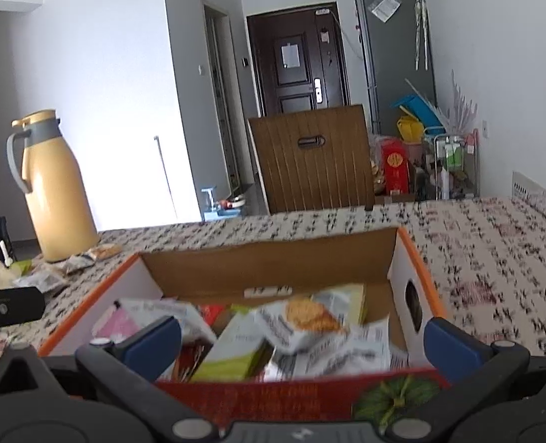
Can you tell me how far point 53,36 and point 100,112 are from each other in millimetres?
955

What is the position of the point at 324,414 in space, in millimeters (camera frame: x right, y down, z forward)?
(31, 120, 209)

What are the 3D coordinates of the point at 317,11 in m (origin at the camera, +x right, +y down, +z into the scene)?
(0.504, -2.631, 4.114)

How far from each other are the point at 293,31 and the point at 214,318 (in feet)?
15.28

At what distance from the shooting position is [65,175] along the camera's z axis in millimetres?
664

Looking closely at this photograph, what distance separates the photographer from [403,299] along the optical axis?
1.096 ft

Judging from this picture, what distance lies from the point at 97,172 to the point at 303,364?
126.17 inches

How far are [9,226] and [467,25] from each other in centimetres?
457.0

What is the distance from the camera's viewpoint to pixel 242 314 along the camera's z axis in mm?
358

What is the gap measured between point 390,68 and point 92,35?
97.48 inches

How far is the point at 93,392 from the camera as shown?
0.246ft

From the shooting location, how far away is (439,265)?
0.43 m

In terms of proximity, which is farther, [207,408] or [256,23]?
[256,23]

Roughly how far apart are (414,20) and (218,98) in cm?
199.4

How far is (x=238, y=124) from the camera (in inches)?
157.09

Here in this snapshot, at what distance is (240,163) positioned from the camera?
4.04m

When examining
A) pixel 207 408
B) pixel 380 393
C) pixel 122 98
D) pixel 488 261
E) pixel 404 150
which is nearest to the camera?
pixel 380 393

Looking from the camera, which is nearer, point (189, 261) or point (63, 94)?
point (189, 261)

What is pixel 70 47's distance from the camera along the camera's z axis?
2.65 m

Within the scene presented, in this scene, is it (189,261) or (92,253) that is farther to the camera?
(92,253)

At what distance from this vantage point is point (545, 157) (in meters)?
1.01

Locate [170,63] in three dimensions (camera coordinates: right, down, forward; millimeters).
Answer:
(-787, -1190, 2564)

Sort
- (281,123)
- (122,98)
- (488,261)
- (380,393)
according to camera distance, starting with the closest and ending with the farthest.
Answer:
(380,393)
(488,261)
(281,123)
(122,98)
